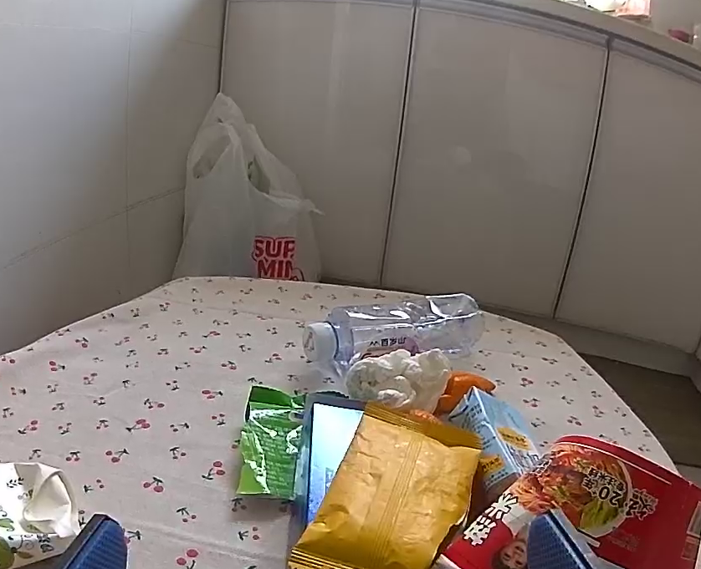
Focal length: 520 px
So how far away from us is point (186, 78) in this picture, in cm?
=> It's about 90.1 cm away.
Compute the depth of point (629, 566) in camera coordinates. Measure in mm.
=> Point (629, 566) sits about 168 mm away.
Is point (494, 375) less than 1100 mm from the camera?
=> Yes
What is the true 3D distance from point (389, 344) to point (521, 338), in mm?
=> Roughly 201 mm in a straight line.
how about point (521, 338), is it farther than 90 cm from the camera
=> No
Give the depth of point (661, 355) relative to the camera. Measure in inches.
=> I'd estimate 42.9 in.
